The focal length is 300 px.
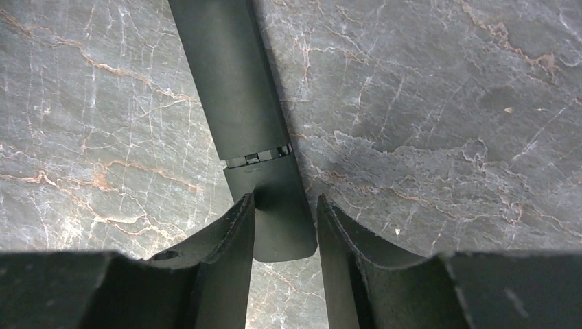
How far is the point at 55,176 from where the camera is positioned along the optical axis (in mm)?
194

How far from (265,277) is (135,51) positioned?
0.487 feet

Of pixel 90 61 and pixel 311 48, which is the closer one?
pixel 311 48

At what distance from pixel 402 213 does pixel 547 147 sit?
2.70 inches

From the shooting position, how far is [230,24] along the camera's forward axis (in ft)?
0.44

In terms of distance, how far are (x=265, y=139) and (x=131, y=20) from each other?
0.321ft

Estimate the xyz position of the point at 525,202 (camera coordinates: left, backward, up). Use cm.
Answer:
(-11.1, -13.8, -1.7)

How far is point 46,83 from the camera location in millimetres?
177

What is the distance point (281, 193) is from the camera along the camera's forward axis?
5.92 inches

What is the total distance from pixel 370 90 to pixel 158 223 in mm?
148

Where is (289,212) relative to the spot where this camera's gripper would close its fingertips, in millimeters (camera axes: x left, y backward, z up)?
(-1, -4, -8)

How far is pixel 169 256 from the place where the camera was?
73mm

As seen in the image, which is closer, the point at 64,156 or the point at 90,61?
the point at 90,61

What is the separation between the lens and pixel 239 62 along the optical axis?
0.14 m

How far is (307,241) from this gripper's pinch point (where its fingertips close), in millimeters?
28

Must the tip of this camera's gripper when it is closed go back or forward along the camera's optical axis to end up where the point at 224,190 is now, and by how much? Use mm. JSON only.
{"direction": "forward", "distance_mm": 20}

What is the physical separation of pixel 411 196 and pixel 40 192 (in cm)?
23.7

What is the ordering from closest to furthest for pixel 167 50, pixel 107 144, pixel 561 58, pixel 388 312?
pixel 388 312
pixel 561 58
pixel 167 50
pixel 107 144

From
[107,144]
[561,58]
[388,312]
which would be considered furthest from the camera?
[107,144]

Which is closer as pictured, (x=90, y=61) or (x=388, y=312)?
(x=388, y=312)

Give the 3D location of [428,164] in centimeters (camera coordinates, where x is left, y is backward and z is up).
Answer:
(-6.7, -14.3, 0.0)

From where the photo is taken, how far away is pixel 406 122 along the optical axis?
0.14 meters

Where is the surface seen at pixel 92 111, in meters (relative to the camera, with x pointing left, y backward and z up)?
(0.117, -0.175, 0.032)

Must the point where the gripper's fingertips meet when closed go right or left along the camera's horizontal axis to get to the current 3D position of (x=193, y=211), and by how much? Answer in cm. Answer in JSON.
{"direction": "left", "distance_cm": 5.6}

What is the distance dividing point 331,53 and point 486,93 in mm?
71

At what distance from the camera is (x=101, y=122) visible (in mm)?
176

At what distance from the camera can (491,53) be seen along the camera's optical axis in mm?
126
